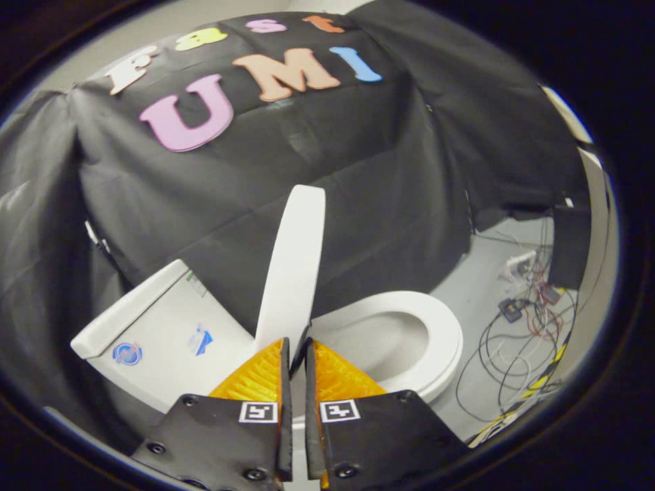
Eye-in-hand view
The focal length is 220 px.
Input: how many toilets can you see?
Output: there's one toilet.
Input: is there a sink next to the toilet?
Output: no, there isn't a sink in view.
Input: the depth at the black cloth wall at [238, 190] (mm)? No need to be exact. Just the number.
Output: 624
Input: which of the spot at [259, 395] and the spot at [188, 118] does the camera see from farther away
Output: spot at [188, 118]
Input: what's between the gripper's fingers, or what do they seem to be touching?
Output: the gripper looks empty, with its fingers just in front of the toilet.
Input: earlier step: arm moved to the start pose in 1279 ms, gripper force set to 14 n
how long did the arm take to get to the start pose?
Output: 1279 ms
